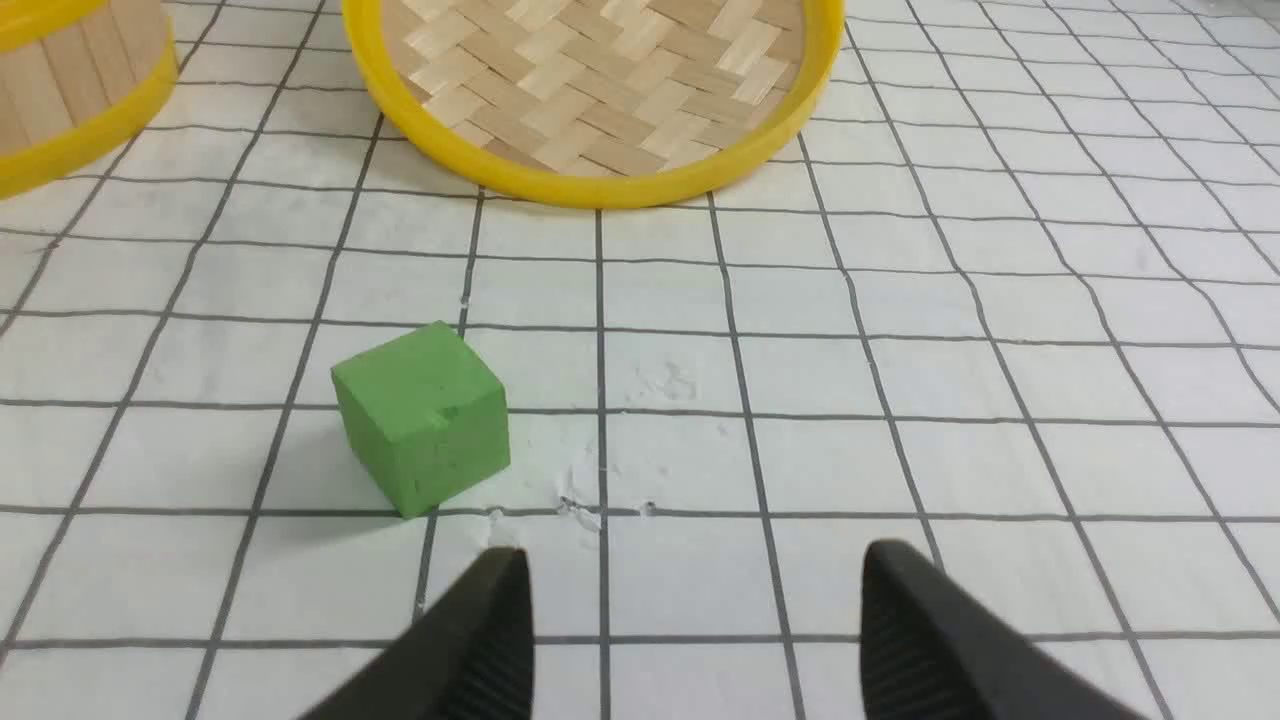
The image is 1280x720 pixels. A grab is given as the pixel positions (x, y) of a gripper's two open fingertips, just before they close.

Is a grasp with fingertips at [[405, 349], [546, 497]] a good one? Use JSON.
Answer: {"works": true}

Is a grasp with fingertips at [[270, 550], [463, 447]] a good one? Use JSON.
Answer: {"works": false, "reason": "finger_hits_object"}

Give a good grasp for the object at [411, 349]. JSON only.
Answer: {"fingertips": [[334, 487], [509, 397]]}

